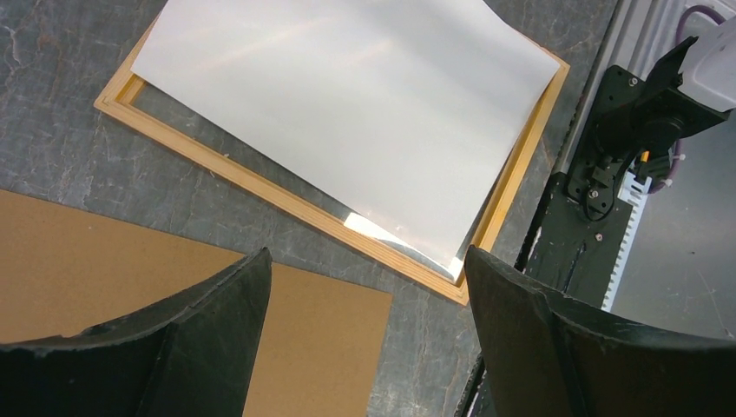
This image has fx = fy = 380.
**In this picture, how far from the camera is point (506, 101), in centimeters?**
47.0

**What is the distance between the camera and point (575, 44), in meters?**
0.507

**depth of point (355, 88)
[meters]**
0.437

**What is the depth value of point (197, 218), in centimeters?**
39.0

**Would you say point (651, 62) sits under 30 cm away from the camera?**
No

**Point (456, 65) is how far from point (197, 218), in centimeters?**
34.9

